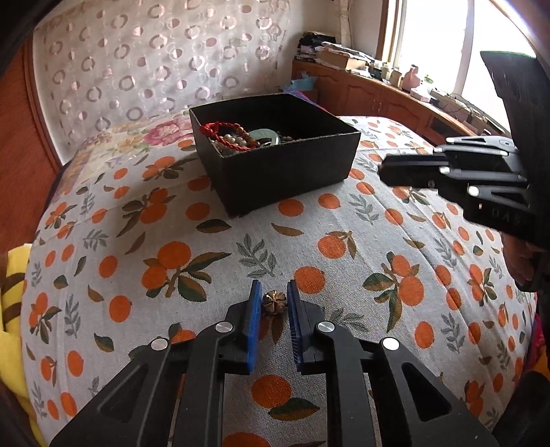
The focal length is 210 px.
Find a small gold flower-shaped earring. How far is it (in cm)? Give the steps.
Pixel: (274, 303)
Edges: (274, 290), (274, 315)
Span in pixels = 315 - 290 = 25 px
Physical span ≈ 1.5 cm
Depth = focal length · physical span / span in pixels = 210 · 1.5 / 25 = 12.6 cm
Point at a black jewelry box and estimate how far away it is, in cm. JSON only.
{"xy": [275, 165], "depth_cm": 14.6}
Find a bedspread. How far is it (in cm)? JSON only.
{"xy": [172, 261], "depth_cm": 13.9}
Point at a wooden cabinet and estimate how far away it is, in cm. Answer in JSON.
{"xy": [378, 93], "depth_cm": 108.3}
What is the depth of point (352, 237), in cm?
16.1
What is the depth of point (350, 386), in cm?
4.8
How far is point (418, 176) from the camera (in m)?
0.112
